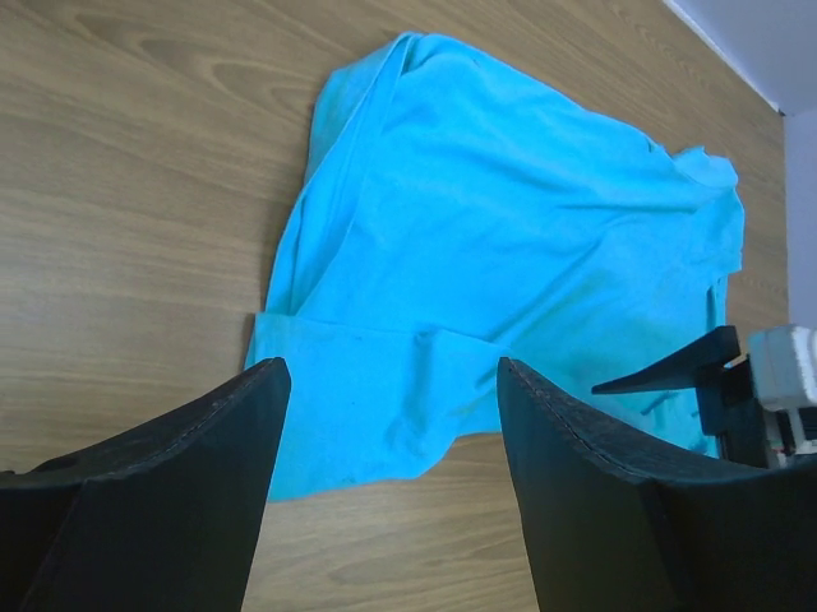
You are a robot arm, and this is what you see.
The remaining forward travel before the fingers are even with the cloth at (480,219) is 21.3 centimeters.
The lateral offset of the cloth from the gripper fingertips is 5.9 centimeters right.
